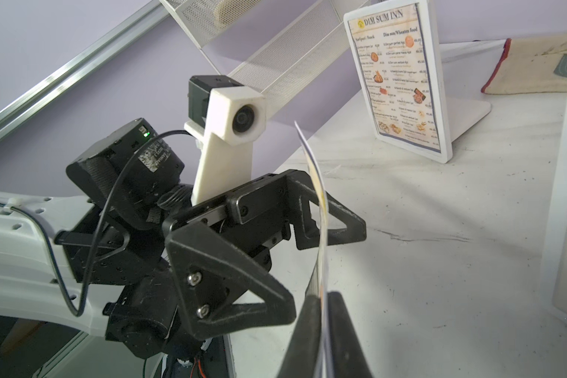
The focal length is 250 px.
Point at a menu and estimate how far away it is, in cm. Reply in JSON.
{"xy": [385, 33], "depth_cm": 34.3}
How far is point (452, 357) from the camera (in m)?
0.229
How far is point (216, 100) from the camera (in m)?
0.157
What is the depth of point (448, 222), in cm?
31.4
